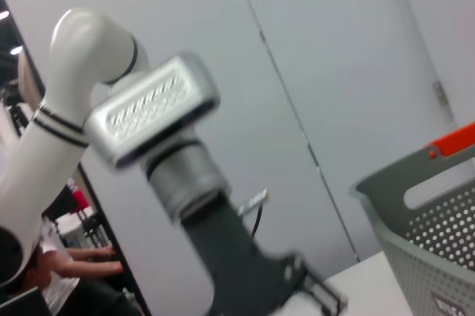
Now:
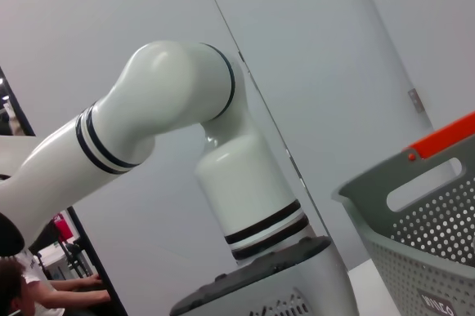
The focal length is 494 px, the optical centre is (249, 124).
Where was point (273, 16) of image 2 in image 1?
[298, 1]
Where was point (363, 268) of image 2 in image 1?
[375, 259]
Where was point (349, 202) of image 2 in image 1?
[366, 200]
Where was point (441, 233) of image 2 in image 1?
[458, 232]
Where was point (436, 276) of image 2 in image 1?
[450, 282]
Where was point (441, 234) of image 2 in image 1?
[458, 233]
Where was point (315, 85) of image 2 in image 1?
[338, 73]
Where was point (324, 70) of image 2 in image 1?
[348, 58]
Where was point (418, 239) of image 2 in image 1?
[434, 237]
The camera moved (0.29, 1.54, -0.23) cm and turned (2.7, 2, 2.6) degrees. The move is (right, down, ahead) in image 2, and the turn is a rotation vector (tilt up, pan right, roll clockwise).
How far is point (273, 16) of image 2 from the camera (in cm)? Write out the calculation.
Match in image 1: (298, 1)
Lens distortion: small
Without the rotation = (298, 1) rotated by (-2.7, -2, -2.6) degrees = (275, 24)
Disparity in y = 24 − 16 = 8 px, too small to triangulate
Depth ≈ 93.4 cm
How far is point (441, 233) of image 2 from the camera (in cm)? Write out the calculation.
Match in image 1: (458, 232)
Lens distortion: small
Without the rotation = (458, 232) rotated by (-2.7, -2, -2.6) degrees = (445, 246)
Disparity in y = 246 − 233 = 13 px
Pixels from centre = 246 − 124 = 122 px
Depth = (focal length × move down − pixels from centre × move ahead) / disparity = (494 × 1.54 − 122 × (-0.23)) / 13 = (760.76 − (-28.06)) / 13 = 788.82 / 13 = 60.7 cm
